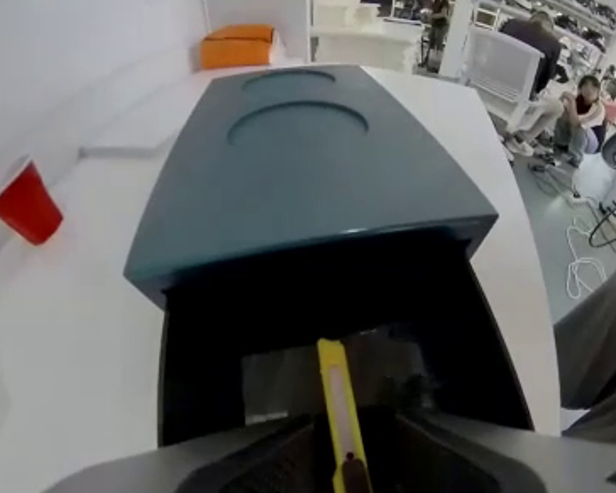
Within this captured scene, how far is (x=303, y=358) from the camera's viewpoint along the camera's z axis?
122mm

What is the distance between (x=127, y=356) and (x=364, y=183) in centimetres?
15.8

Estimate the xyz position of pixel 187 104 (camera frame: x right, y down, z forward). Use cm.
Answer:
(-17.0, -20.3, 33.6)

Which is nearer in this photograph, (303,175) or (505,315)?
(303,175)

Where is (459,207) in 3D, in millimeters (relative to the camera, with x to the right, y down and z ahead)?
(57, -16, 88)

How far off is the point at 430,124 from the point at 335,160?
0.25 m

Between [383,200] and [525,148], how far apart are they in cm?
212.9

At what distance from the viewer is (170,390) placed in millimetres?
72

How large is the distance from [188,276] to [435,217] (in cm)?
8.7

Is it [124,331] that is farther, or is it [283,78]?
[283,78]

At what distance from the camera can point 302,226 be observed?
0.09 meters

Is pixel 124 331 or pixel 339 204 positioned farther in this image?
pixel 124 331

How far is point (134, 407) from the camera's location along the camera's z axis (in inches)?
4.28

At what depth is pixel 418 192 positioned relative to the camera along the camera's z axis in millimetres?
94

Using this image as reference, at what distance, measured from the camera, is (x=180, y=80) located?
430mm

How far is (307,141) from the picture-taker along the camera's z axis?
12.3 cm

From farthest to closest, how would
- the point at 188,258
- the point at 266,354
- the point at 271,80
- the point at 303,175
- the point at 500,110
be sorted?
the point at 500,110 → the point at 271,80 → the point at 266,354 → the point at 303,175 → the point at 188,258

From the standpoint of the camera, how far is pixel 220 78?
22.1 cm

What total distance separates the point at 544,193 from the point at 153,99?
199.3 cm

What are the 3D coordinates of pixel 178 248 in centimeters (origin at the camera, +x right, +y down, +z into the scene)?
(-4.4, 0.0, 8.3)

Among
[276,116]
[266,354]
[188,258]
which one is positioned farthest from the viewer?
[276,116]

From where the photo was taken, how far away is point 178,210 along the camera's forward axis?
0.317 ft
